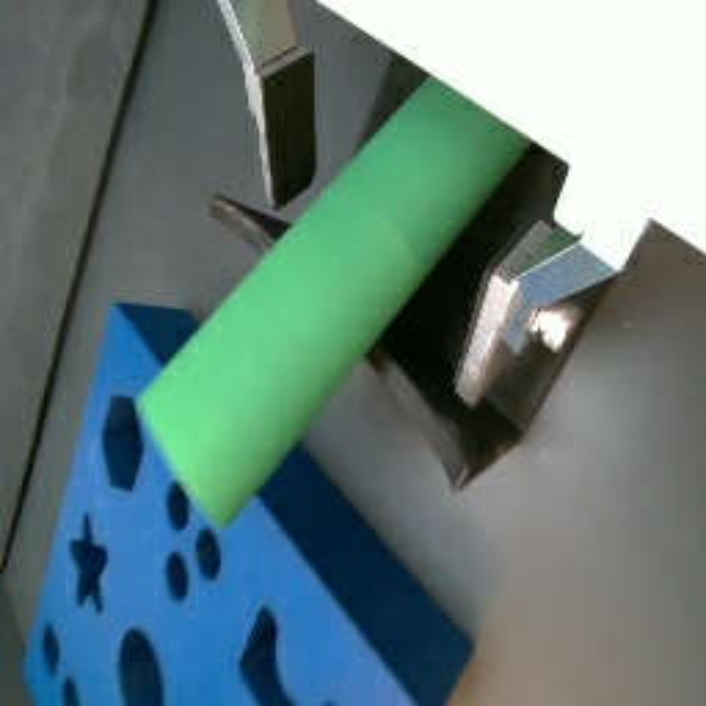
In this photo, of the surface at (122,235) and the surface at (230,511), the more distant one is the surface at (122,235).
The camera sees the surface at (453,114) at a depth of 14 cm.
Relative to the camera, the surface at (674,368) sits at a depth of 15 cm.
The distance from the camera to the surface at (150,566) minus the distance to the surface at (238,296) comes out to 10 cm.
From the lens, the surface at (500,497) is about 18 cm away.
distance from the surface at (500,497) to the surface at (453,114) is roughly 11 cm
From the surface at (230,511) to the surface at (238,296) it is 5 cm.
